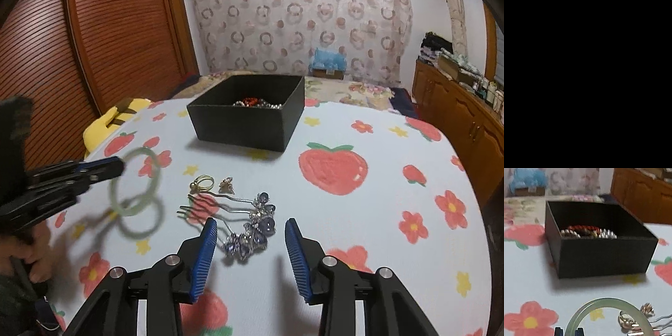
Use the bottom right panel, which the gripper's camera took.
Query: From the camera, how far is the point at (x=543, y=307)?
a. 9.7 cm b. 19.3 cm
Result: b. 19.3 cm
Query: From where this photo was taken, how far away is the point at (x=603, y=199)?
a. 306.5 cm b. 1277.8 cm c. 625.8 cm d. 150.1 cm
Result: d. 150.1 cm
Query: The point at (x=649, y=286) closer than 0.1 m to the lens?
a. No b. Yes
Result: a. No
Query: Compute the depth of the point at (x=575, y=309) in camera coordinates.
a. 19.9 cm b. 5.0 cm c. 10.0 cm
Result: a. 19.9 cm
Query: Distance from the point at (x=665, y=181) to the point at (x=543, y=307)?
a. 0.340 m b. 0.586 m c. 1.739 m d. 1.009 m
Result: c. 1.739 m
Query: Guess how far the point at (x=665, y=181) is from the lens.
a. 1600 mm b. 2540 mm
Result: a. 1600 mm
